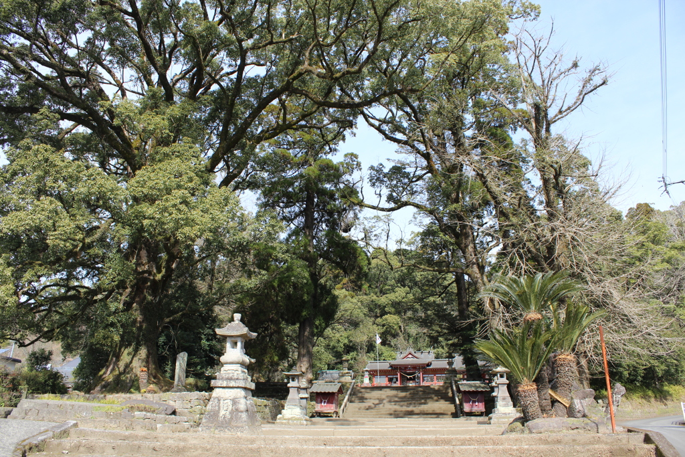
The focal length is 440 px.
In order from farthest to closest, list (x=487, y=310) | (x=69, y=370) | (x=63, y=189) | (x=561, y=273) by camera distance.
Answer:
(x=69, y=370)
(x=487, y=310)
(x=63, y=189)
(x=561, y=273)

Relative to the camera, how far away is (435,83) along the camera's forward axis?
14375mm

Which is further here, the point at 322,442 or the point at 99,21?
the point at 99,21

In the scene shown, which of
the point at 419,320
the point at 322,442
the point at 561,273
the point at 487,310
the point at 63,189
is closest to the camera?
the point at 322,442

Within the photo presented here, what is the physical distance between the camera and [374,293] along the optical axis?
3409cm

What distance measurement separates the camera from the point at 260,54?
1497 cm

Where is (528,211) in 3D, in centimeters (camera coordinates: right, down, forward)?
(509, -46, 1189)

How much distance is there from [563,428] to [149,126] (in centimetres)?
1182

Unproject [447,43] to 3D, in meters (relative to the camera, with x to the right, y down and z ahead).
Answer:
(3.41, -6.01, 14.17)

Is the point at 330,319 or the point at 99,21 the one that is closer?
the point at 99,21

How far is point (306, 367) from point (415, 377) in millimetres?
14108

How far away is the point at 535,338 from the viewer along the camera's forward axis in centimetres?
724

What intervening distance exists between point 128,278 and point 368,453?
900 centimetres

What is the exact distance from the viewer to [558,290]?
308 inches

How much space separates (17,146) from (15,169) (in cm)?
203

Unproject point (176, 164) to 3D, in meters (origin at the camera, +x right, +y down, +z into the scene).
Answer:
(-4.34, -1.66, 11.37)

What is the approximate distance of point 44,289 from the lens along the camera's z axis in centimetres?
1036

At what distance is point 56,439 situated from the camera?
4.77 metres

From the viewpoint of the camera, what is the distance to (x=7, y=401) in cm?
997

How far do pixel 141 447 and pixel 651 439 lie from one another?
548 centimetres

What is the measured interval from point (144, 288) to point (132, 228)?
2599mm

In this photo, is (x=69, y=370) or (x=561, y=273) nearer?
(x=561, y=273)

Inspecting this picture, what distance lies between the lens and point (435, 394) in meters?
16.0
